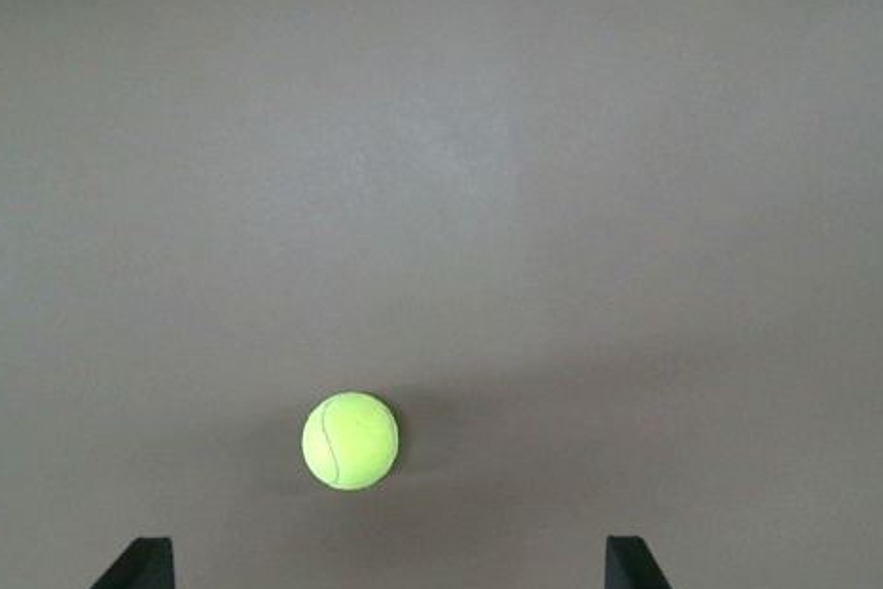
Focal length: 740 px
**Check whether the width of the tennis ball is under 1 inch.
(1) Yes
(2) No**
(2) No

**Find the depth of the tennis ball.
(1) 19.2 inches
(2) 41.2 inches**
(1) 19.2 inches

